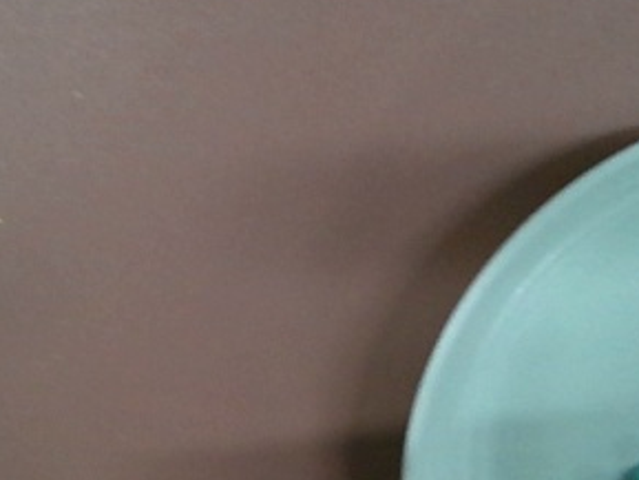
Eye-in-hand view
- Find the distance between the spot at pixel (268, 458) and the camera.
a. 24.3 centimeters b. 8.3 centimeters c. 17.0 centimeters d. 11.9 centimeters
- a
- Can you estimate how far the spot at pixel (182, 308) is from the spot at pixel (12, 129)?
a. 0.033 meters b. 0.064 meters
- b
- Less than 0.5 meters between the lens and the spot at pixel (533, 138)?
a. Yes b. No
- a
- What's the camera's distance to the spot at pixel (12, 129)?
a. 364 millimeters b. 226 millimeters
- b
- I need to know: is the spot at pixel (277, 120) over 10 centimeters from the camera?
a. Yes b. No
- a
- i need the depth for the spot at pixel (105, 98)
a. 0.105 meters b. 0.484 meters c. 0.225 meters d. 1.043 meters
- c
